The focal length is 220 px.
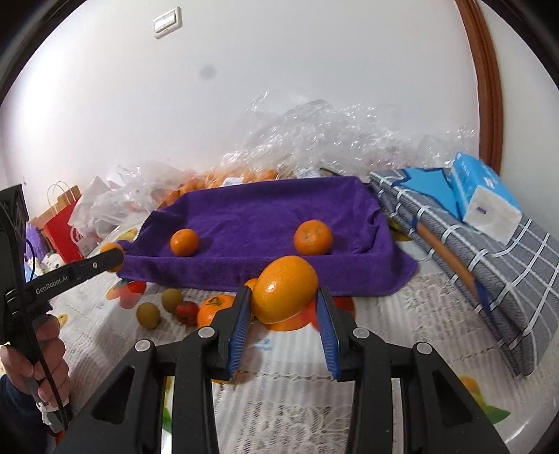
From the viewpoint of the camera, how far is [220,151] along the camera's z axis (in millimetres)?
492

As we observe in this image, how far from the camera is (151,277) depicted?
0.23 metres

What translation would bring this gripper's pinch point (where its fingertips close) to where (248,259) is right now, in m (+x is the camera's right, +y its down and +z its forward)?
(-0.034, -0.017, 0.066)

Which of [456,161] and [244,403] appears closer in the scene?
[244,403]

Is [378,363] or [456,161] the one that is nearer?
[378,363]

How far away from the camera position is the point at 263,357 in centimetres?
15.0

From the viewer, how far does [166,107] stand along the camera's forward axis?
442 mm

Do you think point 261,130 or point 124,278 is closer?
point 124,278

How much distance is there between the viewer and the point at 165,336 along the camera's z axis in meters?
0.17

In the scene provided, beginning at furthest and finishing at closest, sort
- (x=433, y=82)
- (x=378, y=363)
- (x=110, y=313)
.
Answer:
(x=433, y=82) > (x=110, y=313) > (x=378, y=363)

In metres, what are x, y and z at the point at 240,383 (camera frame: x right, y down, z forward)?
(-0.032, 0.109, 0.131)

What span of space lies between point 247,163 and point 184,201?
16.0 cm

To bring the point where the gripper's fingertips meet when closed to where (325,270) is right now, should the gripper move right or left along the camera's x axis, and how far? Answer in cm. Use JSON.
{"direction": "right", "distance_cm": 3.5}

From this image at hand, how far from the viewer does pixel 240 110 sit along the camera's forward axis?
0.43m

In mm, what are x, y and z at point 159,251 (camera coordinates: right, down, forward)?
(-190, 20, 290)

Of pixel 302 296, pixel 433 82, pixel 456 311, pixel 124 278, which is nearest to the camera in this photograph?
pixel 302 296

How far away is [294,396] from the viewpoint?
0.12 metres

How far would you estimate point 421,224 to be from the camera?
205 millimetres

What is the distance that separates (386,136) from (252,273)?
0.39m

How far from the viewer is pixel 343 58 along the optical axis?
1.098ft

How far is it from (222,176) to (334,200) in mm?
265

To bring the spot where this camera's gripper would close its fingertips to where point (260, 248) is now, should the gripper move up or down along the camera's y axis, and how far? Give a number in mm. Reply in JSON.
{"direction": "up", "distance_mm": 24}

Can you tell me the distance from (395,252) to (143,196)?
0.41m

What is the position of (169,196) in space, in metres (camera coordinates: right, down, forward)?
(-0.246, -0.090, 0.414)

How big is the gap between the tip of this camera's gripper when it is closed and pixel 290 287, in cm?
2.3

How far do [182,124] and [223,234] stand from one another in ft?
1.26

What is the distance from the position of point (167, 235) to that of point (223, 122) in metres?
0.31
